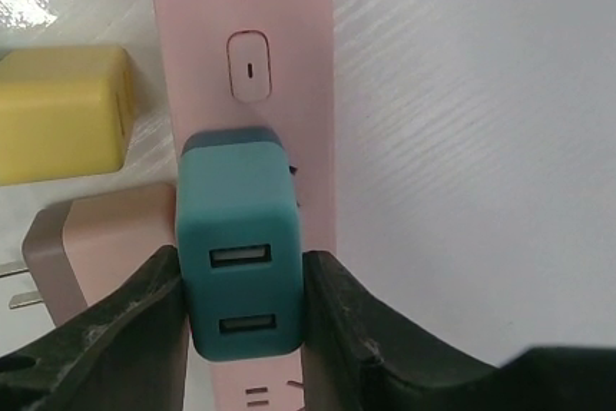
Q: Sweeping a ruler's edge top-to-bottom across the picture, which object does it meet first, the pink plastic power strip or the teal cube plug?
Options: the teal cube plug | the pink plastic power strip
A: the pink plastic power strip
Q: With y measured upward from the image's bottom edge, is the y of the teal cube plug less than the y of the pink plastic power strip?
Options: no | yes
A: yes
